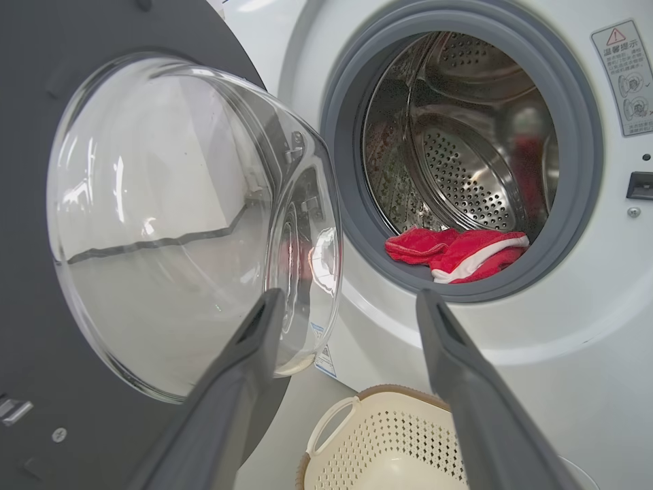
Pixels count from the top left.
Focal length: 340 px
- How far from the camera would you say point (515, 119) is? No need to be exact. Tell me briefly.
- Seen from the camera, point (515, 119) lies at a depth of 25 in.
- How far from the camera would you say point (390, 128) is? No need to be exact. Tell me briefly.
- Seen from the camera, point (390, 128) lies at a depth of 30 in.
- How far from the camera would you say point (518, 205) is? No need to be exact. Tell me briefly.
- Seen from the camera, point (518, 205) lies at a depth of 27 in.
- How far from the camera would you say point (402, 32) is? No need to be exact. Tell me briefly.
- Seen from the camera, point (402, 32) lies at a depth of 14 in.
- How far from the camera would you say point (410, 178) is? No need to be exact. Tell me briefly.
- Seen from the camera, point (410, 178) lies at a depth of 32 in.
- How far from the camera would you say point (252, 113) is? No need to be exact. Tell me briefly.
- Seen from the camera, point (252, 113) lies at a depth of 12 in.
